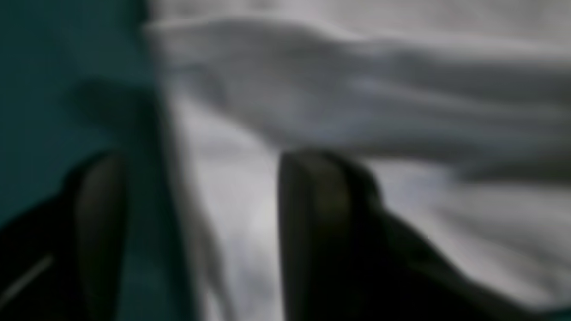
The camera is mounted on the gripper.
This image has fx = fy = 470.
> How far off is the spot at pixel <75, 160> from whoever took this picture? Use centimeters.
about 14.8 centimeters
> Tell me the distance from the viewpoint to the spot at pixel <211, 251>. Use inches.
about 5.9 inches
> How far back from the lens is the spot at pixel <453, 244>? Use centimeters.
about 16.8 centimeters
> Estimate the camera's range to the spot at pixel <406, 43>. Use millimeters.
about 147 millimeters
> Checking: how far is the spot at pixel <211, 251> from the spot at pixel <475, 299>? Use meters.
about 0.098 meters
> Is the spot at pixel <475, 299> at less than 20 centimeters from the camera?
yes
